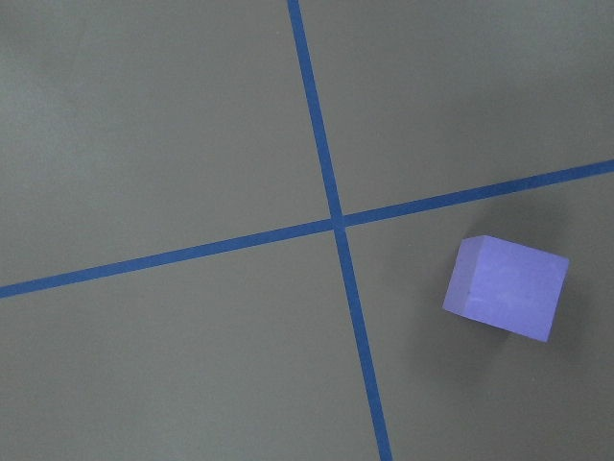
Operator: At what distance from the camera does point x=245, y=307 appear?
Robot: Approximately 15.1 inches
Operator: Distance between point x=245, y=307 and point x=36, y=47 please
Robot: Approximately 12.0 inches
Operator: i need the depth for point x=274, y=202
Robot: Approximately 15.2 inches
